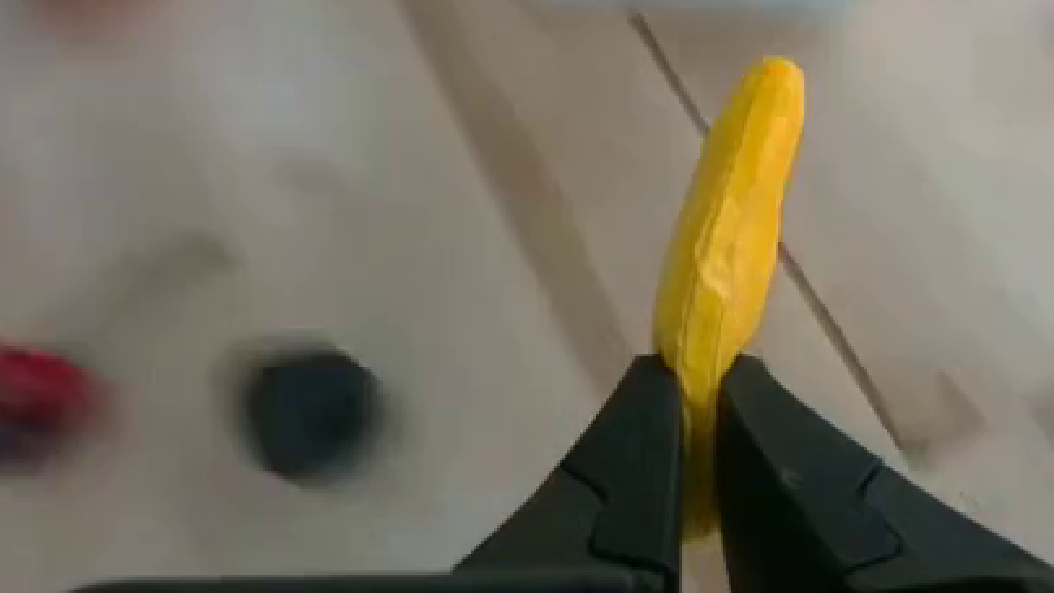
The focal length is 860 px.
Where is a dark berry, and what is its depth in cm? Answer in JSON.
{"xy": [308, 409], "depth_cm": 14.2}
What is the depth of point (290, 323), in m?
0.16
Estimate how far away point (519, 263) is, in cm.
16.8
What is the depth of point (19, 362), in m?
0.14
